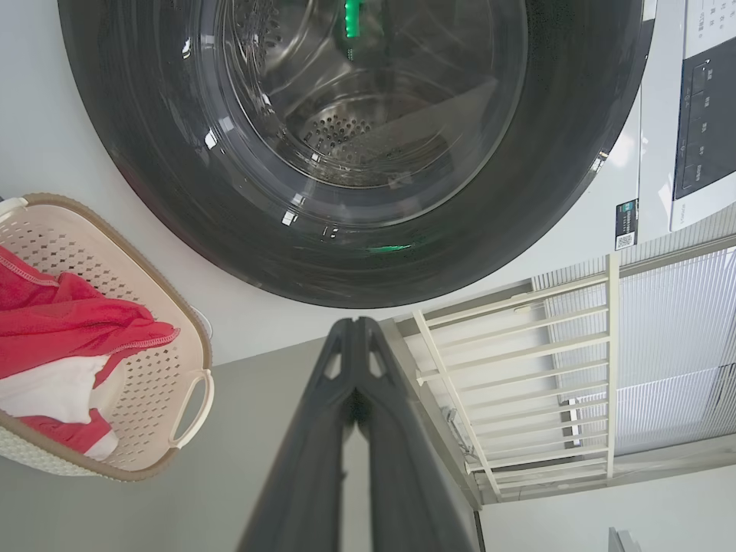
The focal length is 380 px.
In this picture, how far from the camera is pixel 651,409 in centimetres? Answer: Around 200.4 cm
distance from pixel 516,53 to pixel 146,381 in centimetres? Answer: Around 56.5 cm
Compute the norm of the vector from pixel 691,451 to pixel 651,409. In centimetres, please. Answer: Around 43.5 cm
